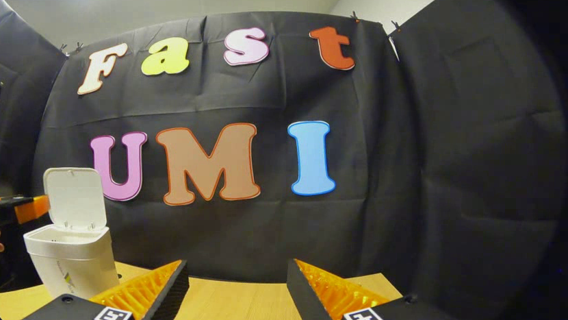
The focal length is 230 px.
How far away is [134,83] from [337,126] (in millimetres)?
832

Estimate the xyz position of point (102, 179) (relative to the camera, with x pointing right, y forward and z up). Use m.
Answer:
(-0.692, 0.664, -0.071)

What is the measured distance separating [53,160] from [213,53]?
2.974 feet

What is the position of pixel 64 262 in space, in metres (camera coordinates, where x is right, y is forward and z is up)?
(-0.408, 0.225, -0.218)

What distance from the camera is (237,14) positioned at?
891 millimetres

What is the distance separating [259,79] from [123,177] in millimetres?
658

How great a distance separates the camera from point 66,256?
23.3 centimetres

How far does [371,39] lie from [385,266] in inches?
43.79

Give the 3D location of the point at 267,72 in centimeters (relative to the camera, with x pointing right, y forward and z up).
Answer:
(-4.8, 79.6, 37.3)

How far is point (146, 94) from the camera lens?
746 millimetres

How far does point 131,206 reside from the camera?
0.669 metres

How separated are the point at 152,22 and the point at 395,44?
5.188 ft

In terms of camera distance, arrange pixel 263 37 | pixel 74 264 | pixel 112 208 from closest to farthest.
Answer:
pixel 74 264 < pixel 112 208 < pixel 263 37

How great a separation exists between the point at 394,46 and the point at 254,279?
4.332 ft

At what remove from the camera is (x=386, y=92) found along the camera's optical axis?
83.4 centimetres

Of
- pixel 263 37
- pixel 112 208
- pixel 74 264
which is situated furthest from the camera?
pixel 263 37

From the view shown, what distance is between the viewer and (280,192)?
0.732 metres

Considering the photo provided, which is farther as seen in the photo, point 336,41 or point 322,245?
point 336,41

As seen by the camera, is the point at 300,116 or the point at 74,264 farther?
the point at 300,116

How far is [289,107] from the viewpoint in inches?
30.71

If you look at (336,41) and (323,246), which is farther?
(336,41)

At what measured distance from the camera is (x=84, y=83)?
68.3cm

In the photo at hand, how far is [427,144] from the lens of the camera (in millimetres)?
779
